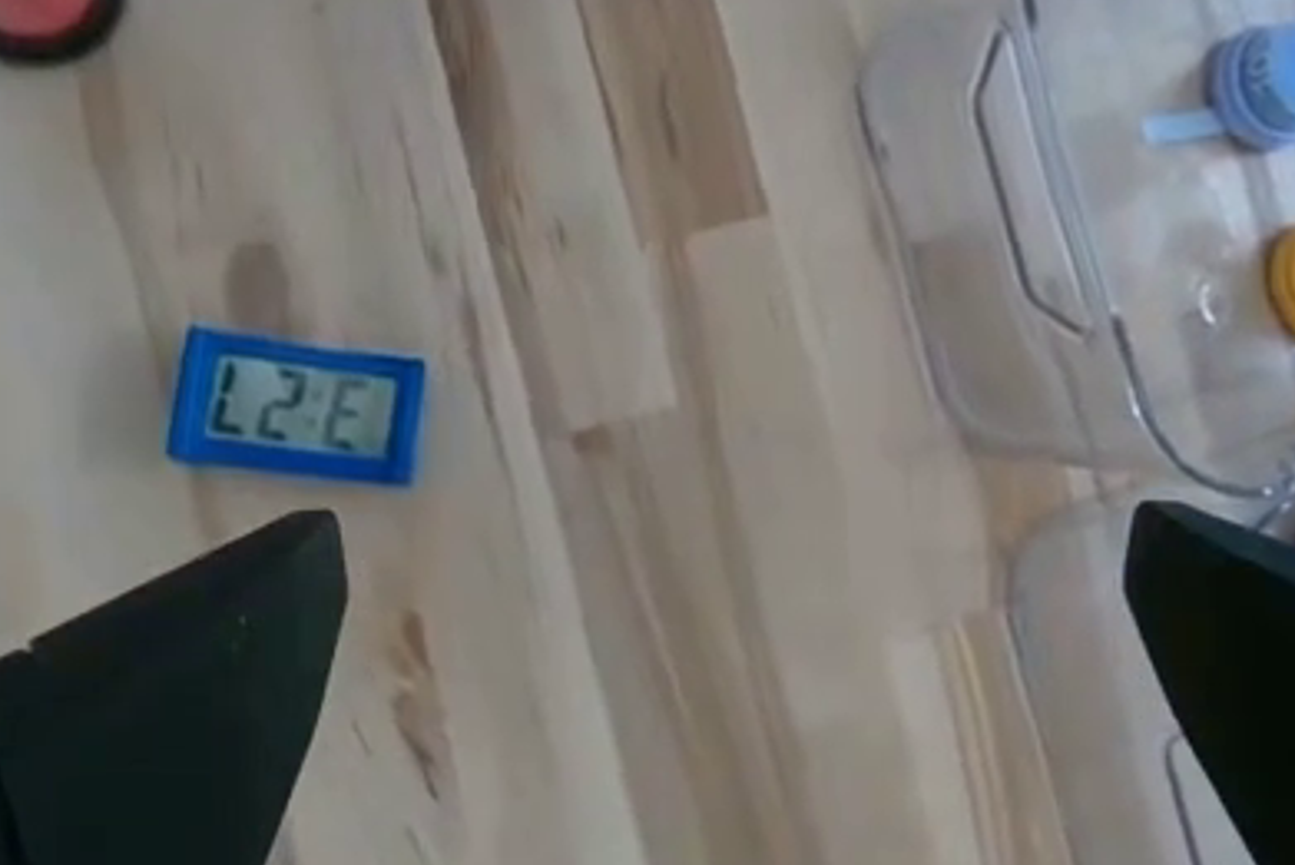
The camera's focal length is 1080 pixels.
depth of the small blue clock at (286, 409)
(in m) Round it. 0.28 metres
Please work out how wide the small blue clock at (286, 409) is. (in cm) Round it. 3 centimetres
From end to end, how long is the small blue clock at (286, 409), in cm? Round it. 6 centimetres
